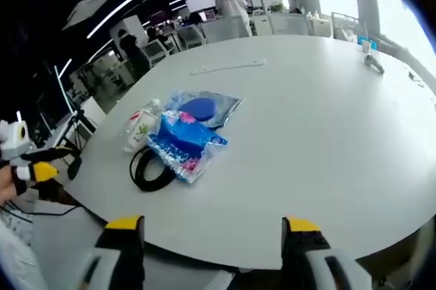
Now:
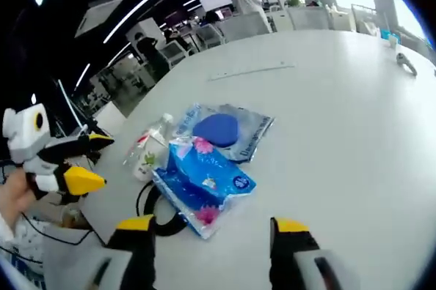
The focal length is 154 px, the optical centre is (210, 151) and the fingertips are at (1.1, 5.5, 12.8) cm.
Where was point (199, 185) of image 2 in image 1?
[186, 140]
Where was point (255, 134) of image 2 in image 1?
[226, 110]
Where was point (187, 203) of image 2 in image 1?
[175, 157]
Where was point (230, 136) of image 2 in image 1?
[208, 112]
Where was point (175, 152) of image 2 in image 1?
[166, 120]
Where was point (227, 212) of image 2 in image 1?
[207, 162]
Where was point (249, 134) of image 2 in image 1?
[222, 110]
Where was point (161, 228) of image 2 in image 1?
[150, 184]
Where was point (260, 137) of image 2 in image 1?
[230, 111]
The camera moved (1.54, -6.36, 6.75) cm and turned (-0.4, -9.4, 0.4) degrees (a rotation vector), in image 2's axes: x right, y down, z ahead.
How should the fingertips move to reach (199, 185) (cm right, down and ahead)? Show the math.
Same point in image 1: (186, 140)
Lens distortion: small
With the camera's turn undone = (186, 140) rotated by (0.4, 9.4, -0.4) degrees = (211, 139)
Disparity in y = 139 − 185 = -46 px
Pixels from centre = 139 − 151 = -12 px
Depth = (focal length × move down − pixels from centre × move ahead) / disparity = (154 × (-6.36) − (-12) × 6.75) / (-46) = (-979.44 − (-81)) / (-46) = -898.44 / (-46) = 19.5 cm
Right of the camera = (x − centre x) × depth / focal length = (199 − 210) × 19.5 / 154 = -1.4 cm
Down from the camera = (y − centre y) × depth / focal length = (185 − 151) × 19.5 / 154 = 4.3 cm
Offset = (right, down, depth) − fingertips = (-1.4, 4.3, 19.5) − (1.1, 5.5, 12.8) = (-2.5, -1.2, 6.7) cm
Would the fingertips close on that exact spot? no
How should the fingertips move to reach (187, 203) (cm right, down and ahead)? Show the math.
Same point in image 1: (175, 157)
Lens distortion: small
With the camera's turn undone = (175, 157) rotated by (0.4, 9.4, -0.4) degrees = (201, 156)
Disparity in y = 156 − 203 = -47 px
Pixels from centre = 156 − 151 = 5 px
Depth = (focal length × move down − pixels from centre × move ahead) / disparity = (154 × (-6.36) − 5 × 6.75) / (-47) = (-979.44 − 33.75) / (-47) = -1013.19 / (-47) = 21.6 cm
Right of the camera ≈ -3.4 cm
Down from the camera ≈ 7.6 cm
Offset = (right, down, depth) − fingertips = (-3.4, 7.6, 21.6) − (1.1, 5.5, 12.8) = (-4.5, 2.1, 8.8) cm
Would the fingertips close on that exact spot? no
